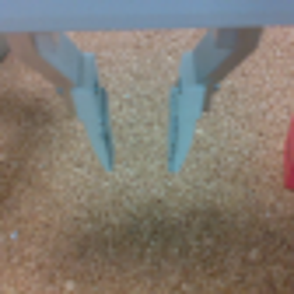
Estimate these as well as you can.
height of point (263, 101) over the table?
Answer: 0.0 centimeters.
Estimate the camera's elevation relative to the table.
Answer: 19.8 centimeters.
